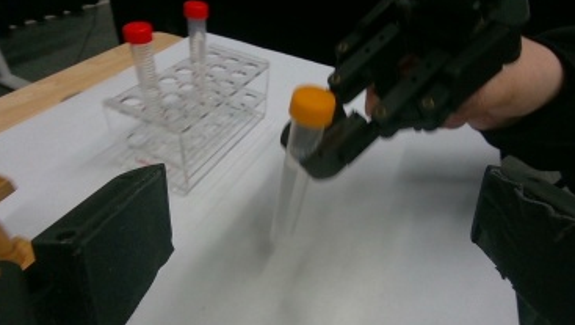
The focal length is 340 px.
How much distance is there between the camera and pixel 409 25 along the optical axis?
190mm

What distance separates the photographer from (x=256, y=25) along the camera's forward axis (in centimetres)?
115.9

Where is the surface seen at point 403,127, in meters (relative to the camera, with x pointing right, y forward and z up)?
(0.060, 0.175, 0.018)

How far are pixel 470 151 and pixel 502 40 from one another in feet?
0.91

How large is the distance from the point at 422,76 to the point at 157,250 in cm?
14.7

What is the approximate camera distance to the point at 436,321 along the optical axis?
242mm

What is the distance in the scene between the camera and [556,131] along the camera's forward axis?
242 mm

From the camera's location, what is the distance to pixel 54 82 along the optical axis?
1.540 feet

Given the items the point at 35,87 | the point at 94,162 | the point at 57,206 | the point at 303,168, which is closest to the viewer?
the point at 303,168

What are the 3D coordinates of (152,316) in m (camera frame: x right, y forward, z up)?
(-0.090, 0.225, -0.103)

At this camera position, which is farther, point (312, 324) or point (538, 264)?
point (312, 324)

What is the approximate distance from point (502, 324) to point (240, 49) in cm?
50.5

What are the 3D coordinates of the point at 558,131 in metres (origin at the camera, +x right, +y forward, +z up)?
(0.195, 0.241, 0.022)

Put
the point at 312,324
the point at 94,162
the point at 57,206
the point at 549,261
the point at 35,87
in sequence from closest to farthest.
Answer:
1. the point at 549,261
2. the point at 312,324
3. the point at 57,206
4. the point at 94,162
5. the point at 35,87

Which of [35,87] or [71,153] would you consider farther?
[35,87]

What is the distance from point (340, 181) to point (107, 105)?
0.735ft

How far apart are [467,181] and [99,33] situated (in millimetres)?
2278

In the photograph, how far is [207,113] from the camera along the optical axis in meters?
0.29

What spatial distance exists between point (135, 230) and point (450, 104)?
0.15 metres

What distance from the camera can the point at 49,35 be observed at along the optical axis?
6.428ft

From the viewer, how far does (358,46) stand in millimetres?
204

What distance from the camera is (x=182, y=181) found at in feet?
1.01

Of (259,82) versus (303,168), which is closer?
(303,168)
